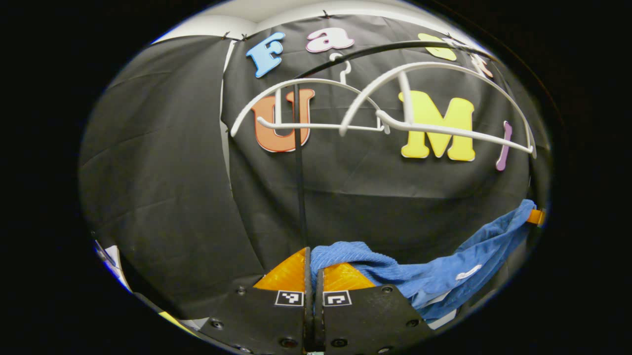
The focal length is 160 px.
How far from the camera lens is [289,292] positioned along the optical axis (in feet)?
0.210

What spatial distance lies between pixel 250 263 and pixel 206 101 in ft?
3.409

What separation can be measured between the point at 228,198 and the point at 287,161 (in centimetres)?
36.4

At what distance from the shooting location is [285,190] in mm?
683

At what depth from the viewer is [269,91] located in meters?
0.149

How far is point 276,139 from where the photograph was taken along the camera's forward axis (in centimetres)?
62.3

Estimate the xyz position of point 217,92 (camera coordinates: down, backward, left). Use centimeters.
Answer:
(-48.3, -53.5, 47.4)

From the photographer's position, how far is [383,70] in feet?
1.357

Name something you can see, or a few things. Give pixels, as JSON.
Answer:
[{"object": "bare white hangers", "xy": [421, 128]}]

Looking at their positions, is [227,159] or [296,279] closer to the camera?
[296,279]

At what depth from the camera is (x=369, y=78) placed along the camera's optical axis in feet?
1.458

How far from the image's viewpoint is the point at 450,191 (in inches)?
18.51

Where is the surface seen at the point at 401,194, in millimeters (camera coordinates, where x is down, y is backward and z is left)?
(60, -536, -323)

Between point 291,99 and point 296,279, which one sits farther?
point 291,99

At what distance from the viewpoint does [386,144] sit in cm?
51.3

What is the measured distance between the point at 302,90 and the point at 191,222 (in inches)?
31.80

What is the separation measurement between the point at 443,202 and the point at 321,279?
66.3 centimetres
